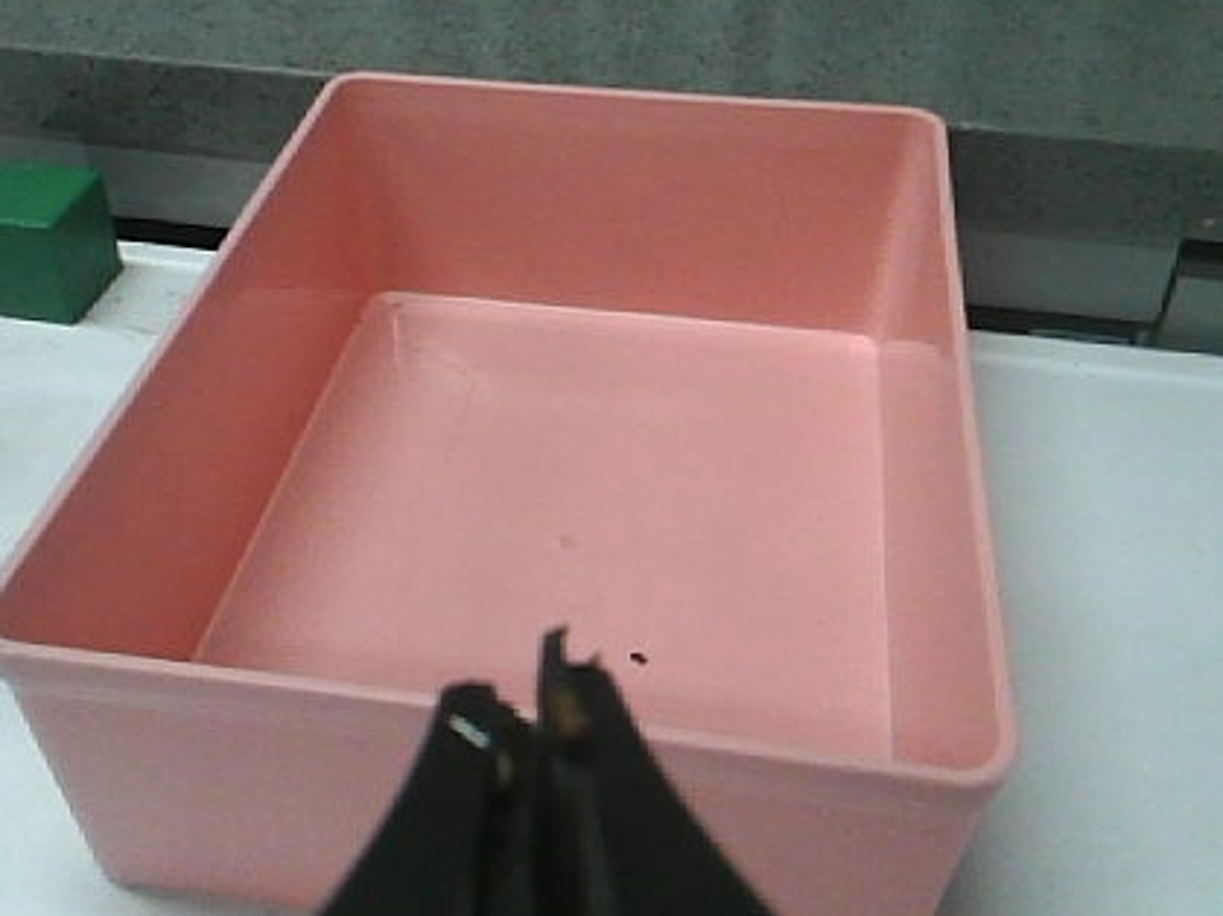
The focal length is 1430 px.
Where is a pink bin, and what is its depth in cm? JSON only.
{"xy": [602, 363], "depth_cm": 57.9}
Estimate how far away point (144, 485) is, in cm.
41.6
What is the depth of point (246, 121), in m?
0.62
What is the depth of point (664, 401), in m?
0.56
